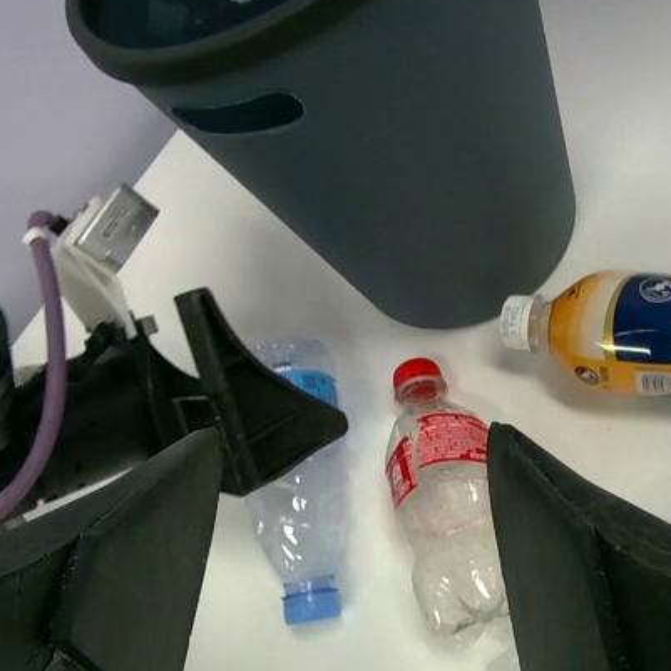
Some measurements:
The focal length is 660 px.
Prompt: Along the gripper's axis, how far is the red cap at (415, 368) ahead of the jaws? Roughly is fine.
Response: 6 inches.

Prompt: State whether the red cap at (415, 368) appears left or right of the gripper.
Response: Right.

Prompt: How far is the fingertip position from the bottle at (437, 447)? Roughly is fine.
Response: 7 inches.

